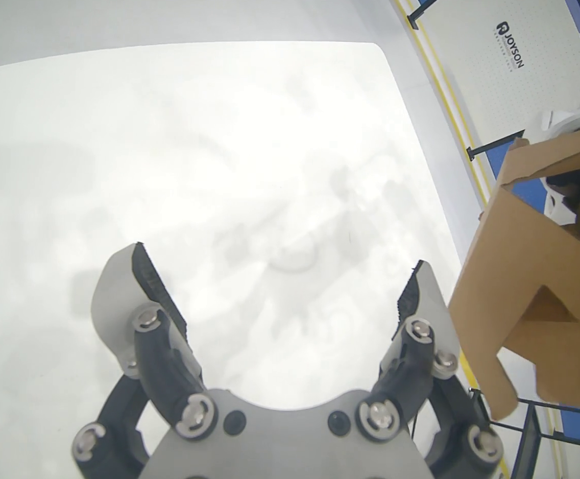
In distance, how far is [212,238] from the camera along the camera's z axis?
0.244m

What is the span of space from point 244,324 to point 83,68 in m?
0.274

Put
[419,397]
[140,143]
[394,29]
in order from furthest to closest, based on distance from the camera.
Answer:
[394,29], [140,143], [419,397]

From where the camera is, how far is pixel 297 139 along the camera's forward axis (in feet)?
1.105

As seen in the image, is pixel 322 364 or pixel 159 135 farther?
pixel 322 364

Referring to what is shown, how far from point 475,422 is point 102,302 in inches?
4.55

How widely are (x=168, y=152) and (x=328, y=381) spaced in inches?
12.63

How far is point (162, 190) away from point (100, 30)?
993mm

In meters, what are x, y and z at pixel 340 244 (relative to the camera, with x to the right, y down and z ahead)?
(0.074, 0.008, 0.355)

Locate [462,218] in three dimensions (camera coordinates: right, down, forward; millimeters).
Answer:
(1567, -196, 2175)

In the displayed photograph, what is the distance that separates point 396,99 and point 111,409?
64.7 cm

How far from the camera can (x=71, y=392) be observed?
15.7 centimetres

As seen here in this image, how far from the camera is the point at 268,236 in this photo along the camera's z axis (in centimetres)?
28.3

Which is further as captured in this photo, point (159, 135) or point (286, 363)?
point (286, 363)

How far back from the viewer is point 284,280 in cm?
28.7

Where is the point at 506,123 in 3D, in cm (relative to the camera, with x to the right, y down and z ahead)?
(203.4, -109.5, 220.8)

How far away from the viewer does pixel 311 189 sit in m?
0.338

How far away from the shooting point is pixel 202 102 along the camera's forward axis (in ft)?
0.866

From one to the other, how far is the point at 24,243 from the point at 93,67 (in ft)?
0.528

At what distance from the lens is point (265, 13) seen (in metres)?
1.220

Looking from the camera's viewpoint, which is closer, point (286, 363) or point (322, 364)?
point (286, 363)

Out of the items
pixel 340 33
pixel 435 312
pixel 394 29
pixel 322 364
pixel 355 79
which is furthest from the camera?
pixel 394 29

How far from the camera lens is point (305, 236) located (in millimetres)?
317
